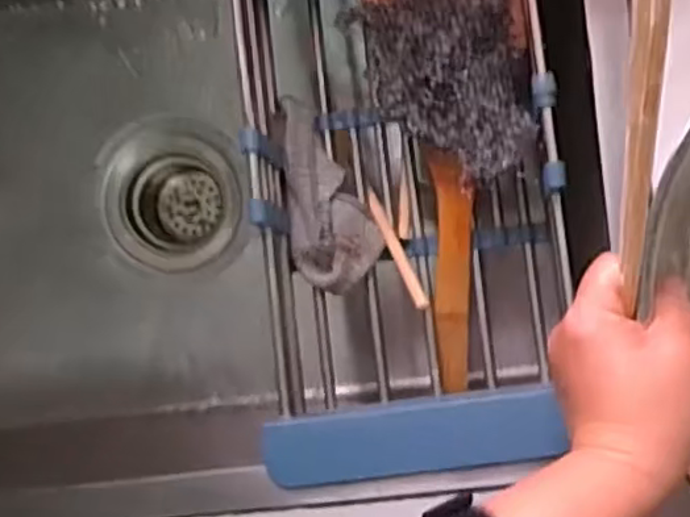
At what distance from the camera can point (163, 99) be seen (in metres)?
0.689

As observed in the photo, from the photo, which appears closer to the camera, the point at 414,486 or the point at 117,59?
the point at 414,486

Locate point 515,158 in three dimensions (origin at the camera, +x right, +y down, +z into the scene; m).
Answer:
(0.103, -0.060, 0.495)

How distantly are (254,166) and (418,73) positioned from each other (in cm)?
11.5

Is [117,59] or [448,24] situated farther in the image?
[117,59]

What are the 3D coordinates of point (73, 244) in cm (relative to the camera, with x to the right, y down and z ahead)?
(-20.7, -1.0, 68.2)

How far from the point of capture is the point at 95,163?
2.267 feet

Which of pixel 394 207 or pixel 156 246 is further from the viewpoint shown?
pixel 156 246

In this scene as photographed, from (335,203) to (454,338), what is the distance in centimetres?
12.0

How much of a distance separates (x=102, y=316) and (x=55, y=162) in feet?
0.412

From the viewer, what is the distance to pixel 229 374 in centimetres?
67.8

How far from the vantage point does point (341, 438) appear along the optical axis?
0.491 m

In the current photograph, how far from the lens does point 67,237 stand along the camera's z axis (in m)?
0.681

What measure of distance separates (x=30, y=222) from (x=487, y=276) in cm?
35.8

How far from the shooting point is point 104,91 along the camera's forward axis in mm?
693

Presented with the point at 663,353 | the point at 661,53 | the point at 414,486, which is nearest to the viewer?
the point at 661,53

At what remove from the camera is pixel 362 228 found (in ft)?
1.839

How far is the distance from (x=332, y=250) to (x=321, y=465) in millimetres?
141

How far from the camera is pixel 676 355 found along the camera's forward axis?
0.356m

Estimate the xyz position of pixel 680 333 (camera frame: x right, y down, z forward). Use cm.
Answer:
(15.2, 3.4, 36.2)

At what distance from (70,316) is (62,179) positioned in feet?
0.352

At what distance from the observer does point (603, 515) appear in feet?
1.054

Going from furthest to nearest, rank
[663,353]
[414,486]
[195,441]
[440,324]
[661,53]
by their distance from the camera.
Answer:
[195,441] → [440,324] → [414,486] → [663,353] → [661,53]
